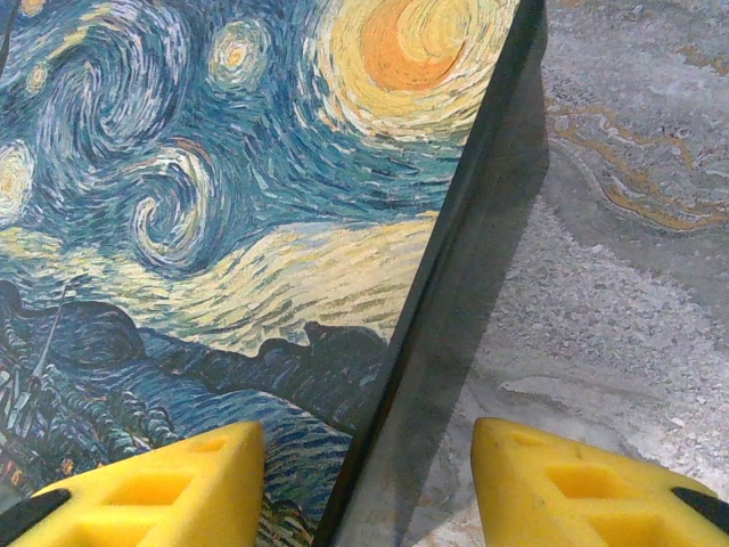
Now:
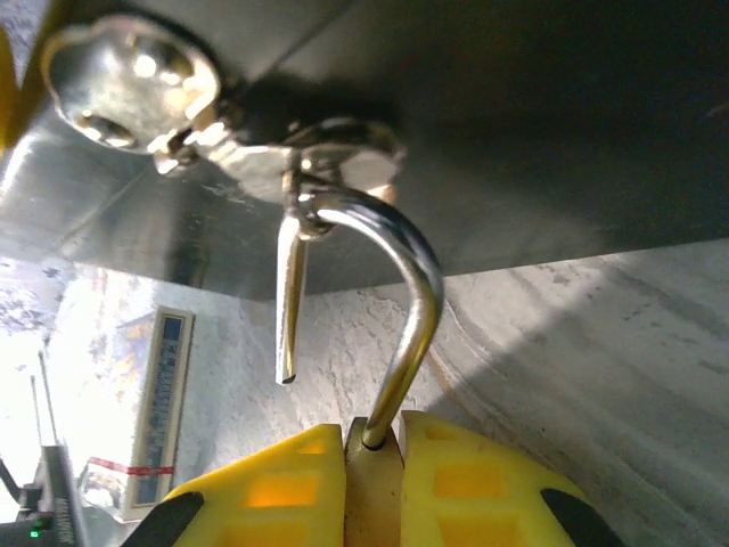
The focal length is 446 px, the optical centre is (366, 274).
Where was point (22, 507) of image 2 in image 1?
out of view
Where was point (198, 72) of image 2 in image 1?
out of view
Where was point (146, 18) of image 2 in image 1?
out of view
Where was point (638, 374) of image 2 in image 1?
out of view
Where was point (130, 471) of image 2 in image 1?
out of view
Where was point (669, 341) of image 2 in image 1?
out of view
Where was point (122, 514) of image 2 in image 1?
out of view
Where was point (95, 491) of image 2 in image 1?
out of view
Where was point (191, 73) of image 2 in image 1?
out of view
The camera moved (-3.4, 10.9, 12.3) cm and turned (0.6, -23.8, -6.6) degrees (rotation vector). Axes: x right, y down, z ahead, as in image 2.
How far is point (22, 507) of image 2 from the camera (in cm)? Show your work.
In image 1: out of view, so can't triangulate
Estimated depth ≈ 33.9 cm
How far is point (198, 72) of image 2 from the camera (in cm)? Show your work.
In image 1: out of view, so can't triangulate
Estimated depth ≈ 5.1 cm
